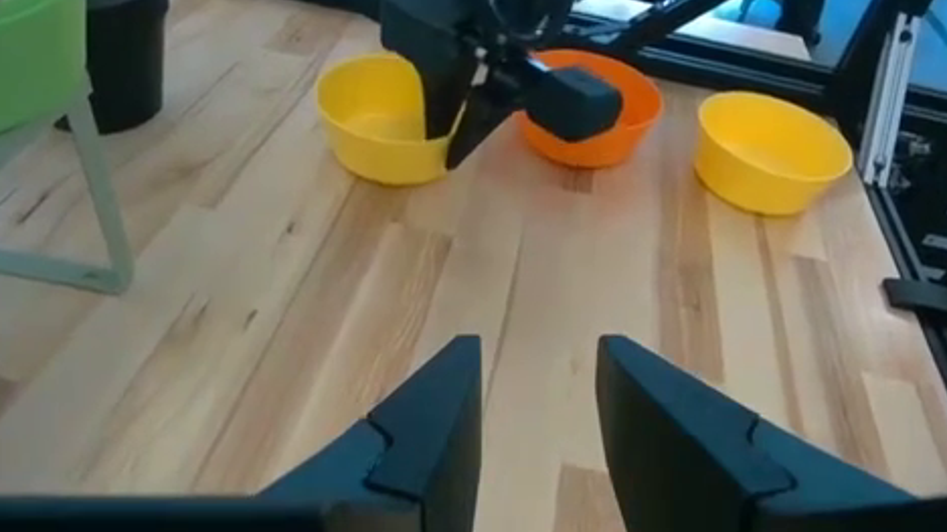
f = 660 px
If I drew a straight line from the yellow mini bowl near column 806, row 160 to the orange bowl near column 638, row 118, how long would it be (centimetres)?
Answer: About 14.0 centimetres
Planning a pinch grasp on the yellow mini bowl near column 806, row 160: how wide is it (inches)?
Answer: About 4.4 inches
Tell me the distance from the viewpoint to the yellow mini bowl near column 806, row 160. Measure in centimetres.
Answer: About 53.1 centimetres
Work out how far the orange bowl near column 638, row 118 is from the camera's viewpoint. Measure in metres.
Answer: About 0.540 metres
